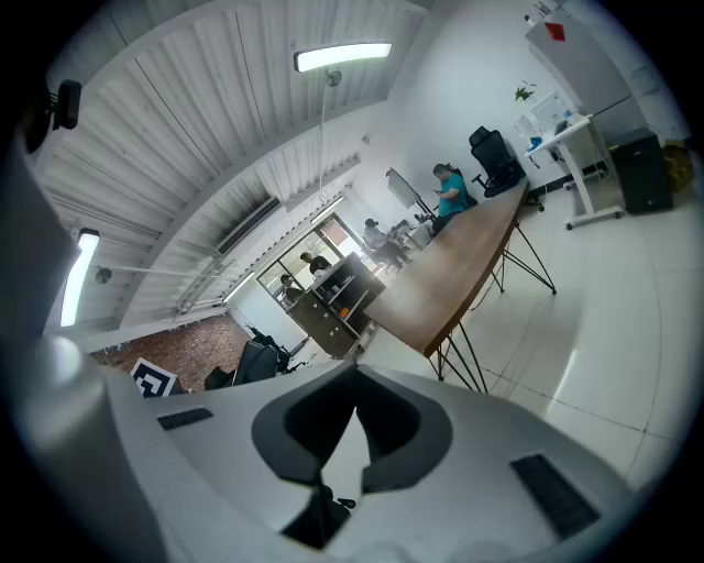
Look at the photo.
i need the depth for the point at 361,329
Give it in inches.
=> ~80.8 inches
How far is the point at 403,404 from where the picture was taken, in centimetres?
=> ~7.0 centimetres
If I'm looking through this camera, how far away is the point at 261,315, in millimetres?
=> ~3724 millimetres
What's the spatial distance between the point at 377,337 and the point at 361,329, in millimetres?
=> ~231 millimetres
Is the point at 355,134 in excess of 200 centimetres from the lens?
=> yes
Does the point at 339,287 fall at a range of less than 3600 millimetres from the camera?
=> yes
